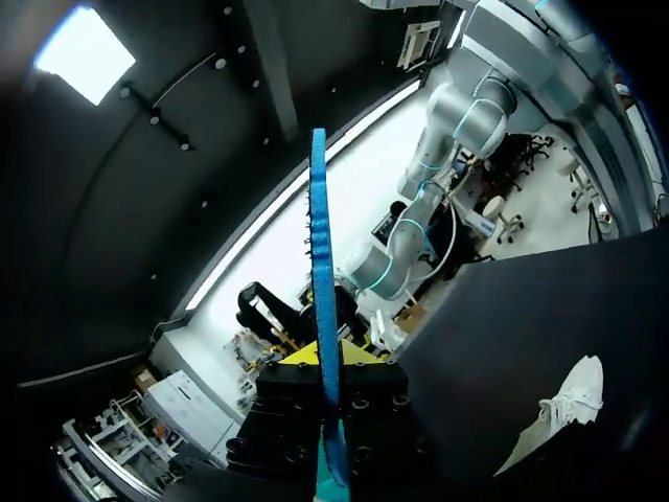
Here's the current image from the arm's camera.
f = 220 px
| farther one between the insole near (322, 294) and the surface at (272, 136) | the surface at (272, 136) |
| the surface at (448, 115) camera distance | 0.35 m |
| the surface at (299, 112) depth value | 3.01 m |
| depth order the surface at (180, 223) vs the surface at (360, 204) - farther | the surface at (360, 204) |
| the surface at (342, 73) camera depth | 2.83 m |
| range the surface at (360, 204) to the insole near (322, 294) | 3.43 m |
